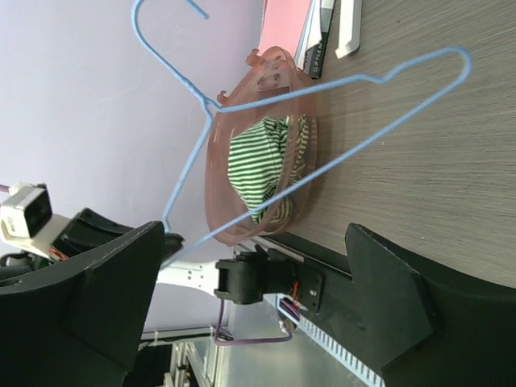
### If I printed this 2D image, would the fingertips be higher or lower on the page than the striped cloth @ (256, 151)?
lower

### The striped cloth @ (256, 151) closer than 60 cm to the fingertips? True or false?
true

